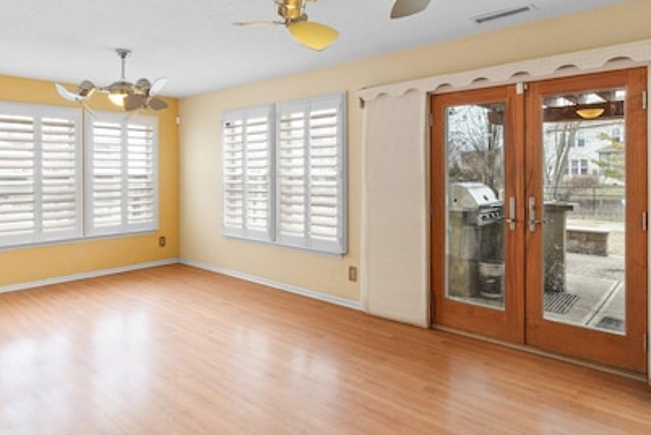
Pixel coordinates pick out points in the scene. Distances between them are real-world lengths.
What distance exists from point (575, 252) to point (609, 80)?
120cm

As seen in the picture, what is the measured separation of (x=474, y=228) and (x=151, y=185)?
4.40m

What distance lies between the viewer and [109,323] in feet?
13.7

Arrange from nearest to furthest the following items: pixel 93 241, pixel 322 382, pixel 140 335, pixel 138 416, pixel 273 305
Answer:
pixel 138 416, pixel 322 382, pixel 140 335, pixel 273 305, pixel 93 241

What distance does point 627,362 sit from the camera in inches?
131

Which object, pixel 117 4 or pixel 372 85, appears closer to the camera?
pixel 117 4

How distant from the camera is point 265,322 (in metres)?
4.33

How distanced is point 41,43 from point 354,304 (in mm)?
3686

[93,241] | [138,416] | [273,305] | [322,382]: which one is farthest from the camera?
[93,241]

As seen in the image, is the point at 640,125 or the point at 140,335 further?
the point at 140,335

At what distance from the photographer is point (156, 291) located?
527cm

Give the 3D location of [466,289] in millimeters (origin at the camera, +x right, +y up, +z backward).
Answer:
(1148, -578, -4049)

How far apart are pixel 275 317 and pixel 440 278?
5.04 feet

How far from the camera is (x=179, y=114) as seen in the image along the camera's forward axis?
664 centimetres

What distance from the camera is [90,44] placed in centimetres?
381

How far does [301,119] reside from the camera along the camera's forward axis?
510 cm

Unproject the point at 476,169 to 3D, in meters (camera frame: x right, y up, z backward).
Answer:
(1.21, 0.40, -3.88)

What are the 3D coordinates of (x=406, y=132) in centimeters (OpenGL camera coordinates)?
(71, 76, -418)

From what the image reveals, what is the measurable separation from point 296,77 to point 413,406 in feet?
11.7

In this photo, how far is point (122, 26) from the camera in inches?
132

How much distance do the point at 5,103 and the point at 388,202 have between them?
425 centimetres

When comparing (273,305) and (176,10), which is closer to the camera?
(176,10)

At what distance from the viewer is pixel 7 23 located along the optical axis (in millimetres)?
3211
